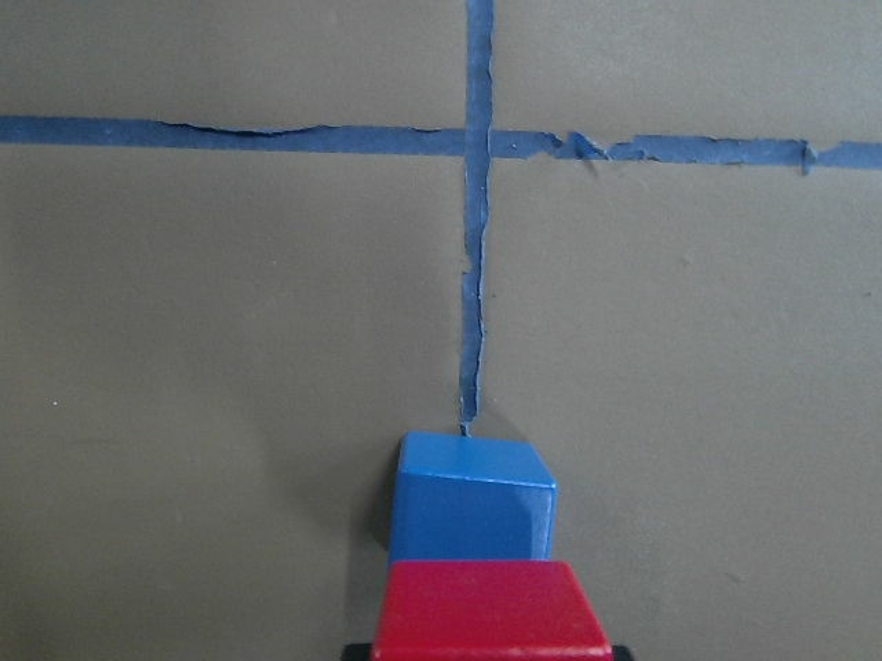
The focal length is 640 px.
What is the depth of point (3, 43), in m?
0.23
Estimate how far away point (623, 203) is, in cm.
24.4
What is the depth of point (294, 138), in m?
0.24
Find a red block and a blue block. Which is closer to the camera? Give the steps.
Red block: pixel (448, 609), depth: about 14.6 cm
Blue block: pixel (476, 499), depth: about 19.9 cm
Compare the depths: 14.6 < 19.9
Answer: red block
